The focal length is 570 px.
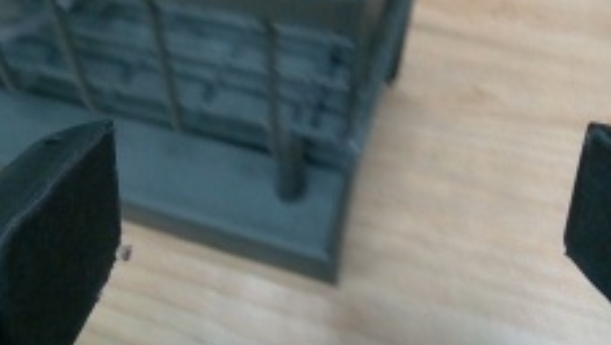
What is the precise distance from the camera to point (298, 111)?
7.22 inches

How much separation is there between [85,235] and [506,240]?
146 mm

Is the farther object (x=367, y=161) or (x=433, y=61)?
(x=433, y=61)

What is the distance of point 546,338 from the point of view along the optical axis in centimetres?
17.0

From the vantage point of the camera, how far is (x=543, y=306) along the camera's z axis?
17.6cm

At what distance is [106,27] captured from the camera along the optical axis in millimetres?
208

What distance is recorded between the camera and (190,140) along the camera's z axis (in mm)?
185

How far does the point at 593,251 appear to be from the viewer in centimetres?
9.1

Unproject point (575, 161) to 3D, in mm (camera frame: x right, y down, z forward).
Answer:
(97, -4, 210)

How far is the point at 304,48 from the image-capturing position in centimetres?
20.2

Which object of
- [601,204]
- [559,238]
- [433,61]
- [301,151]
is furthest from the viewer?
[433,61]

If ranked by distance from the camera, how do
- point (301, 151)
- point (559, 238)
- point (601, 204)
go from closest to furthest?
1. point (601, 204)
2. point (301, 151)
3. point (559, 238)

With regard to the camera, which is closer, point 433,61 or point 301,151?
point 301,151

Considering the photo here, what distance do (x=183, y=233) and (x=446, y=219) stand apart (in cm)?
8.7

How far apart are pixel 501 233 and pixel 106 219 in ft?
0.462

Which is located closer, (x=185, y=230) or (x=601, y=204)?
(x=601, y=204)

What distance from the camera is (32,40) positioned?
200 millimetres

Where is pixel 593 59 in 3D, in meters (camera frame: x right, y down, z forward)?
(0.122, -0.048, 0.244)

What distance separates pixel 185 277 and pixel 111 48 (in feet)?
0.284

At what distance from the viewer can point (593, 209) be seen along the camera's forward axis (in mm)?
90

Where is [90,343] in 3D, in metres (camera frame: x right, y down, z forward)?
(-0.062, 0.049, 0.167)

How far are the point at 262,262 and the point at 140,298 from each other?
0.038 metres

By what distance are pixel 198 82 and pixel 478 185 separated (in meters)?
0.103
